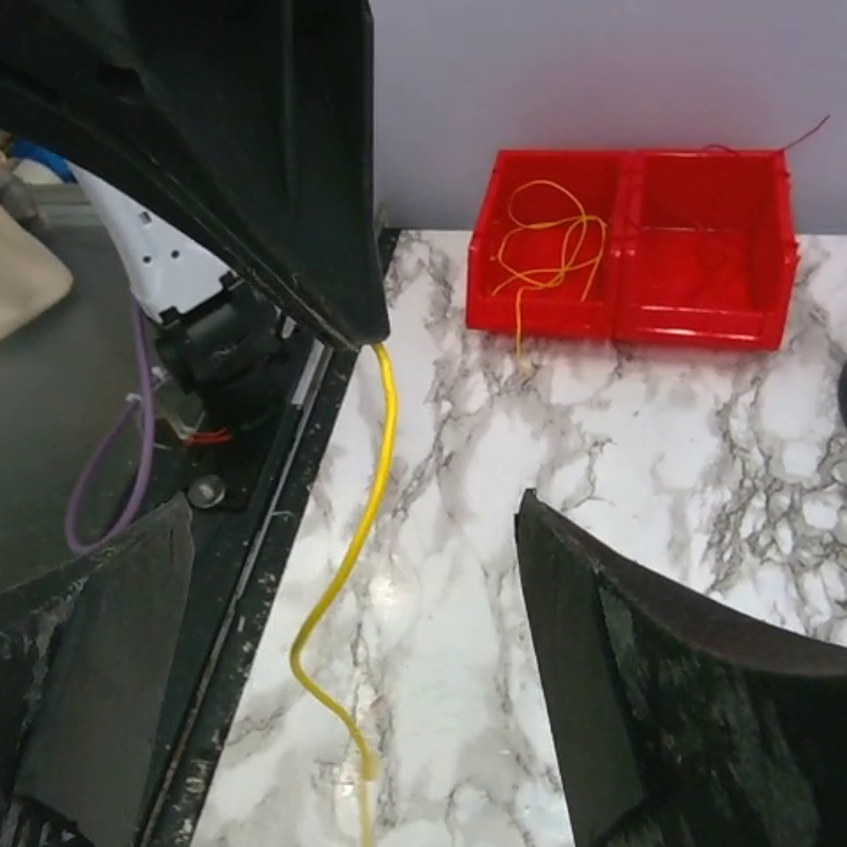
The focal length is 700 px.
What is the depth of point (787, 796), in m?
0.06
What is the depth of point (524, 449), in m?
0.54
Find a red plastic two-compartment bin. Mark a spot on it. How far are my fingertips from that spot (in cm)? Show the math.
Where the fingertips would meet: pixel (353, 519), depth ≈ 14.9 cm
Red plastic two-compartment bin: pixel (697, 269), depth ≈ 61.3 cm
Ahead = object depth - fingertip depth = 61.3 - 14.9 = 46.4 cm
Right of the fingertips ≈ 28.7 cm
Down from the fingertips ≈ -16.0 cm
Total distance = sqrt(ahead^2 + right^2 + down^2) = sqrt(46.4^2 + 28.7^2 + (-16.0)^2) = 56.9 cm
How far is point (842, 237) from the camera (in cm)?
60.8
